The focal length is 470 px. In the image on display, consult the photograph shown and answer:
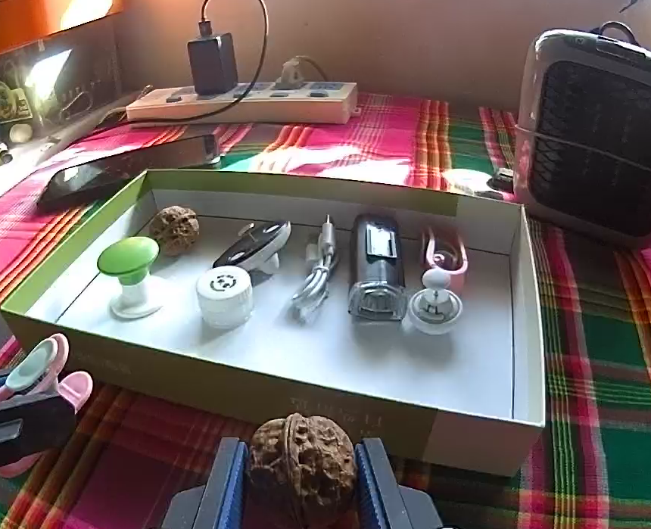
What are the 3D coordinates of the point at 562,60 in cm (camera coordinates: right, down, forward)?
(14.1, -12.6, 23.4)

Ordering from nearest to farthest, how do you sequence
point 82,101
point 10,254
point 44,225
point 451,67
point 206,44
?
point 10,254 < point 44,225 < point 206,44 < point 451,67 < point 82,101

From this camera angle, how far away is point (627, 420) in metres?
0.170

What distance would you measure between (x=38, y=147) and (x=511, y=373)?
1.873ft

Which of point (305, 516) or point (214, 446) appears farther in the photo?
point (214, 446)

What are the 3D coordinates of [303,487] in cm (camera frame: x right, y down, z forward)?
(-0.4, 5.0, 9.6)

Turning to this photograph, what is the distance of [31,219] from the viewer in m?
0.332

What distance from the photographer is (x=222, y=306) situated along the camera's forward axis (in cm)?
21.2

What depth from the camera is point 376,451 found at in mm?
104

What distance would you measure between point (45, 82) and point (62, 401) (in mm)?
550

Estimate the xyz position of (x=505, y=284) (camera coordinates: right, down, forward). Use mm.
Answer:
(97, 8, 240)

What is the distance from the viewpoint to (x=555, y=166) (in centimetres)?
26.7

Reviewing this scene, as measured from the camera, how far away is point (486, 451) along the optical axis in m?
0.145

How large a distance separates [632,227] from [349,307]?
0.196m

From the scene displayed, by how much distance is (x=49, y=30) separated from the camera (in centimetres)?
44.7

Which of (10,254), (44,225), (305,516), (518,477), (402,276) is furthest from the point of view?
(44,225)

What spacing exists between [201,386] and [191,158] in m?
0.248

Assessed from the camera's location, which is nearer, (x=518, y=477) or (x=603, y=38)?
(x=518, y=477)

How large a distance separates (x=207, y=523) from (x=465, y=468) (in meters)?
0.112

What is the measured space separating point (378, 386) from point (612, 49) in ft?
0.780

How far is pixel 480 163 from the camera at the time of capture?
37.7 cm

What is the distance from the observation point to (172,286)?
0.813ft

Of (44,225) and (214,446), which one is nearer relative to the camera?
(214,446)
